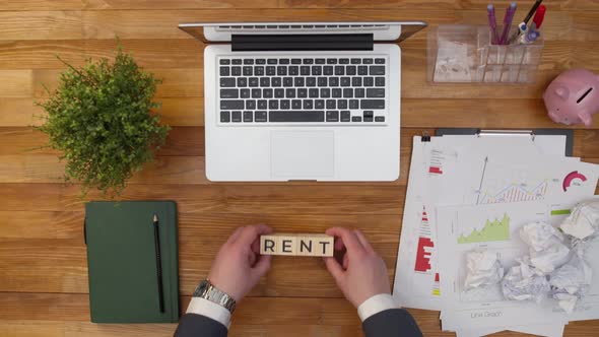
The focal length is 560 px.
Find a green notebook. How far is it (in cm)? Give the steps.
Position in the image: (131, 261)
Endpoints: (127, 201), (136, 322)
Apparent span = sqrt((136 - 127)^2 + (322 - 201)^2) = 121 px
Physical span: about 21.0 cm
Distance from the camera = focal length * physical span / apparent span = 560 * 21.0 / 121 = 97.2 cm
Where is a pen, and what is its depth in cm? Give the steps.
Position in the image: (158, 264)
Endpoints: (154, 213), (162, 312)
Apparent span = sqrt((162 - 154)^2 + (312 - 213)^2) = 99 px
Physical span: about 17.1 cm
Distance from the camera = focal length * physical span / apparent span = 560 * 17.1 / 99 = 96.7 cm
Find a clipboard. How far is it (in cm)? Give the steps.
Position in the image: (510, 133)
Endpoints: (422, 135), (573, 137)
Apparent span = sqrt((573 - 422)^2 + (137 - 135)^2) = 151 px
Physical span: about 25.6 cm
Distance from the camera = focal length * physical span / apparent span = 560 * 25.6 / 151 = 94.9 cm
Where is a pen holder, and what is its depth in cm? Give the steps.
Position in the image: (479, 57)
Endpoints: (427, 51), (539, 62)
Apparent span = sqrt((539 - 427)^2 + (62 - 51)^2) = 113 px
Physical span: about 19.0 cm
Distance from the camera = focal length * physical span / apparent span = 560 * 19.0 / 113 = 94.2 cm
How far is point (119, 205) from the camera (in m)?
0.962
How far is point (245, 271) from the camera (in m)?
0.937
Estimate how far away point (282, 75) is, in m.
0.913
